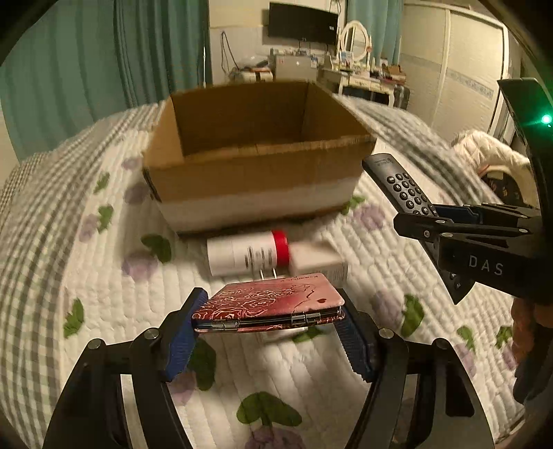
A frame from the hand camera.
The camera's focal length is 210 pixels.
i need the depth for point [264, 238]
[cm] I'd say 20.1 cm.
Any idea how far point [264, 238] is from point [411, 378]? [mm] About 205 mm.
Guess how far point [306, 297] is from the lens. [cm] Around 9.3 cm.
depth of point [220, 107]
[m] I'd estimate 0.272 m.
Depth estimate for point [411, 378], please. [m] Estimated at 0.133 m.
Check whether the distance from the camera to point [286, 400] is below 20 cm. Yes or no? Yes
